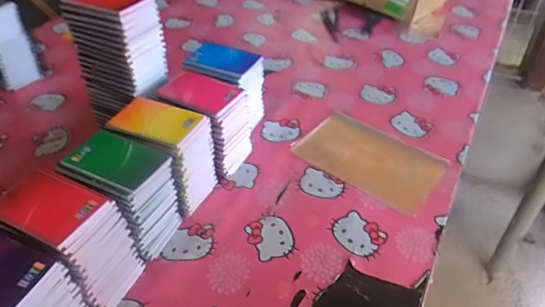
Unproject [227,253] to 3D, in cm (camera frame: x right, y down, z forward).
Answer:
(-7.0, 15.6, 66.4)

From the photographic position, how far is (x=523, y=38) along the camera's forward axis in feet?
6.437

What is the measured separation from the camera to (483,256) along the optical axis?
1.768m

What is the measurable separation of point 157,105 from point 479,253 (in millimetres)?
1582

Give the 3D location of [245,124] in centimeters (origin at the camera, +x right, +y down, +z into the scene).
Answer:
(-4.9, -5.3, 78.1)

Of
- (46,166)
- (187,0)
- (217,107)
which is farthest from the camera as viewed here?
(187,0)

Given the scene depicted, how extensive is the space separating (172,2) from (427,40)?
83.3 cm

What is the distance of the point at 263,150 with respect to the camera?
0.852 m

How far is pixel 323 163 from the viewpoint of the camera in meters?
0.883

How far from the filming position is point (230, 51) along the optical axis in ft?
2.739

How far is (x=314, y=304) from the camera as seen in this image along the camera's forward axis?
596mm

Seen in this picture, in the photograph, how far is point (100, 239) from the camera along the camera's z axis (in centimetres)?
54.2

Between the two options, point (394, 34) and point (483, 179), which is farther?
point (483, 179)

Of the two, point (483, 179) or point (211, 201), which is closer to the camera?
point (211, 201)

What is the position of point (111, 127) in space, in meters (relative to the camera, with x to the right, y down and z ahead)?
(-0.245, -0.039, 0.651)

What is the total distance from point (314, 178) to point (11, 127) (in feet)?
2.196

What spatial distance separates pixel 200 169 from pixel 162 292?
0.212 metres

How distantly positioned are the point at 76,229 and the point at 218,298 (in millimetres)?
216

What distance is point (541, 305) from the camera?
1635 mm

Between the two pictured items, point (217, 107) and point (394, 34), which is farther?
point (394, 34)

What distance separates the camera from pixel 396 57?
3.788ft

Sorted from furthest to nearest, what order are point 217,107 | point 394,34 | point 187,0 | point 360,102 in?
point 187,0
point 394,34
point 360,102
point 217,107

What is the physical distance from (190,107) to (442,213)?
45.6 cm
